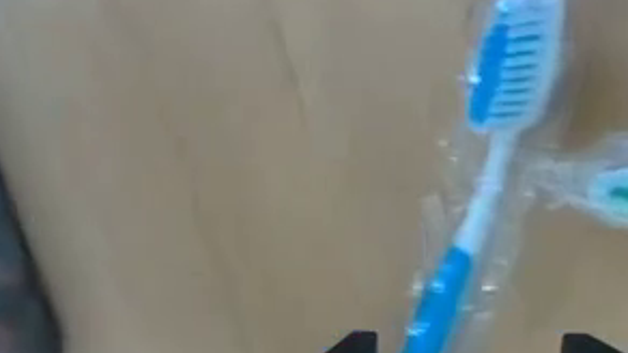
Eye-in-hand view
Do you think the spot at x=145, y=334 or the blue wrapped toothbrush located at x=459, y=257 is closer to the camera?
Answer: blue wrapped toothbrush located at x=459, y=257
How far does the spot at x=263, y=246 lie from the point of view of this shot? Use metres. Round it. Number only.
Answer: 0.21
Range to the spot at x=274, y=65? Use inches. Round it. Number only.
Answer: 7
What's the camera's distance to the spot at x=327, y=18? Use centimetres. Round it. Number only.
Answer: 17
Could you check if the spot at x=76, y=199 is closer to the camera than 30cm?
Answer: Yes.
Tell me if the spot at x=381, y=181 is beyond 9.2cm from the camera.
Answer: Yes.
